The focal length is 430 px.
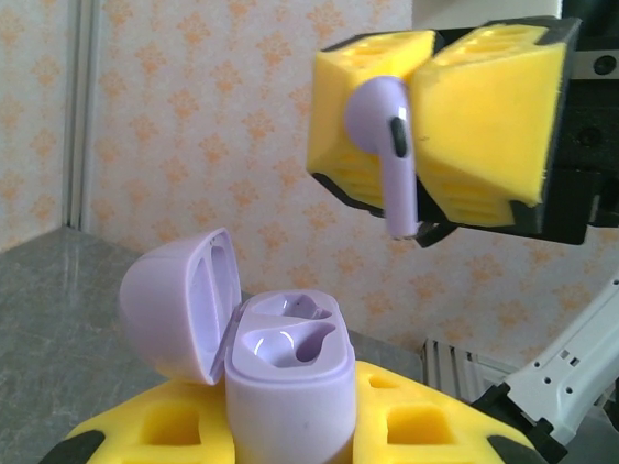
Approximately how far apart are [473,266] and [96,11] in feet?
2.503

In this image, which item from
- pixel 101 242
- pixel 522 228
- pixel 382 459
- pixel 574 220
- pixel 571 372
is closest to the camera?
pixel 382 459

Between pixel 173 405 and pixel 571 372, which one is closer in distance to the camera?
pixel 173 405

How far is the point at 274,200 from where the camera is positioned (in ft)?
2.491

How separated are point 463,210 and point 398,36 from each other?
0.188ft

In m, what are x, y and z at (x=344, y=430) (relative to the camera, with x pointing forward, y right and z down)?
(0.072, 0.006, 0.033)

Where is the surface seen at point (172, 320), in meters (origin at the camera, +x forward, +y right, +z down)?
(0.074, -0.024, 0.015)

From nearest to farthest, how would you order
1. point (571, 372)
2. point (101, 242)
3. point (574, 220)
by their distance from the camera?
point (574, 220)
point (571, 372)
point (101, 242)

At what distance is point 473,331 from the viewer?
75.9 cm

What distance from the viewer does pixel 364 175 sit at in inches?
4.53

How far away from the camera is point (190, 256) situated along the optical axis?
0.260 ft

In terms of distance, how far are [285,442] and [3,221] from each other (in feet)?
2.695

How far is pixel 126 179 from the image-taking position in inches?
31.93

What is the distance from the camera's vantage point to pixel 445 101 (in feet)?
0.279

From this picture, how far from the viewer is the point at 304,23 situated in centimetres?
65.5

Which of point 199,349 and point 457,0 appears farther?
point 457,0

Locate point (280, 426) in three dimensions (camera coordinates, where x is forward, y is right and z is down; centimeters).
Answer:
(6.8, -0.5, 3.0)

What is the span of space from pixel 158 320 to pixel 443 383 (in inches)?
26.82

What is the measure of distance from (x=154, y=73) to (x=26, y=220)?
35.3 cm

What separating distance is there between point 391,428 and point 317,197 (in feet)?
2.190

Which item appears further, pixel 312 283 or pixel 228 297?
pixel 312 283

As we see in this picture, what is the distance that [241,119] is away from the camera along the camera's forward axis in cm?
72.4

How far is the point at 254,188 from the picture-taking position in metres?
0.761
